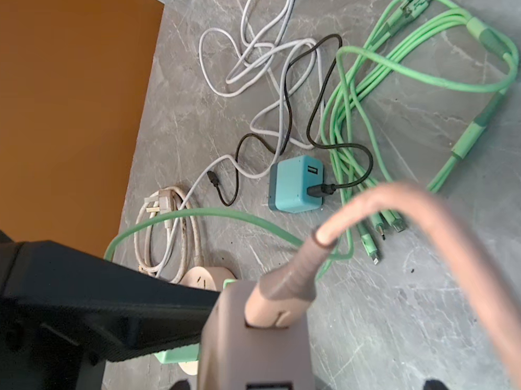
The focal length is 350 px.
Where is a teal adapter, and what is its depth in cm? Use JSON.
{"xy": [299, 174], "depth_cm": 28.6}
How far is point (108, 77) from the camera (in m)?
0.69
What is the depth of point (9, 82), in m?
0.60
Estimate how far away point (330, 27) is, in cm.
33.1
